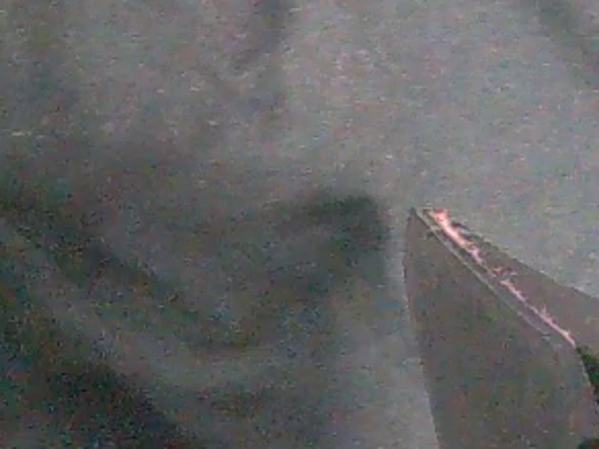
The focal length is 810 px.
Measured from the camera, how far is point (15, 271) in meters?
0.142

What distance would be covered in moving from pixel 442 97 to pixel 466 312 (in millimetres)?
72

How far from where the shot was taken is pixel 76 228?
0.474 ft

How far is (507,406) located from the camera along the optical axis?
0.103 meters

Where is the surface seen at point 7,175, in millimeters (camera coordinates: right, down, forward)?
(-51, -8, 136)

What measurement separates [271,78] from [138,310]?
5.3 centimetres

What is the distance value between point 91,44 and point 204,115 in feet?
0.087

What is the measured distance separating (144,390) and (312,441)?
0.139 ft

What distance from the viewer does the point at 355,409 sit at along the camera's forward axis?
185mm

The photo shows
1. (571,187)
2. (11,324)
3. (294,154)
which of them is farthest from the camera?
(571,187)

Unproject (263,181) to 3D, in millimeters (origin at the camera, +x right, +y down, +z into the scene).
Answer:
(-7, -9, 163)

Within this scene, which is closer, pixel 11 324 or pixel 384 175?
pixel 11 324

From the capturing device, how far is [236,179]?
16.0 centimetres

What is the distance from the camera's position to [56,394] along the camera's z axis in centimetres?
15.1

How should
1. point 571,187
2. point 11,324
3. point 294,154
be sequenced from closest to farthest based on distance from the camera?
point 11,324 < point 294,154 < point 571,187

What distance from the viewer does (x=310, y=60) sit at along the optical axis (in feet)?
0.543

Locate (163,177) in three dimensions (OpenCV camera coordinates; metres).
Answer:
(-0.026, -0.009, 0.154)

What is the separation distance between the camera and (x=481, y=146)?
0.184 meters

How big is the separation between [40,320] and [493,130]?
0.347ft

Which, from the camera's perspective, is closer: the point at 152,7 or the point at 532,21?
the point at 152,7

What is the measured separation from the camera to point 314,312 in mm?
176

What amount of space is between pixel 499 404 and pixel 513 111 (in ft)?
0.311

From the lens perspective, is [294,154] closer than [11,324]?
No
